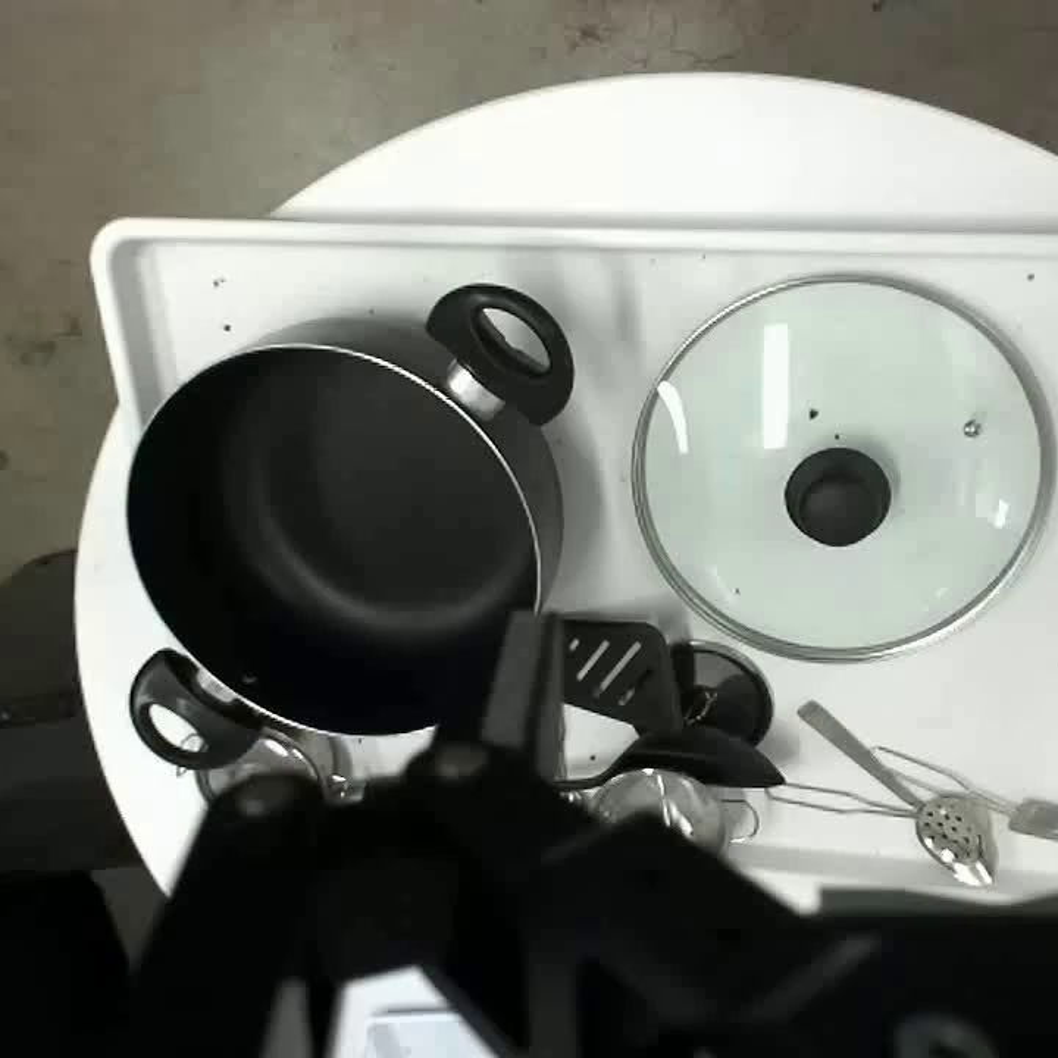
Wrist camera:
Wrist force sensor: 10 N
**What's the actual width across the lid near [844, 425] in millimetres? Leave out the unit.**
248

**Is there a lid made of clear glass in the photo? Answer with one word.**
Yes

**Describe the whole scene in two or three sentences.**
A white tray on a round white table holds a large black pot with two handles and a round glass lid with a black knob. Several utensils, including a black slotted turner and a metal spoon with holes, lie near the bottom of the tray. Dark parts of the gripper cover much of the lower part of the view.

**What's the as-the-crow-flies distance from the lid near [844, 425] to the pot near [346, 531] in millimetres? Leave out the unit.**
336

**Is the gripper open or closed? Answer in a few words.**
It's hard to tell.

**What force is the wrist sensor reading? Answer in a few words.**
10 N

